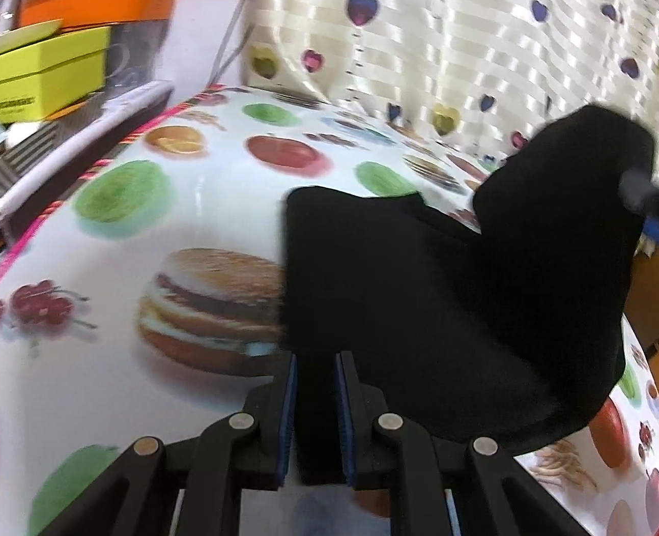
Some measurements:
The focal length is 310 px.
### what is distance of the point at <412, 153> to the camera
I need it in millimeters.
461 mm.

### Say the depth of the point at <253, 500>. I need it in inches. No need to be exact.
4 in.

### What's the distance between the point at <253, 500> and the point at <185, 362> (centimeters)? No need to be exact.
7 cm.

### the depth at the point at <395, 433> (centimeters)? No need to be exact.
7 cm.

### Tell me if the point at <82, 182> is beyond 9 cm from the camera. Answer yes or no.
Yes.

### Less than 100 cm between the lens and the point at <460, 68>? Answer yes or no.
Yes.

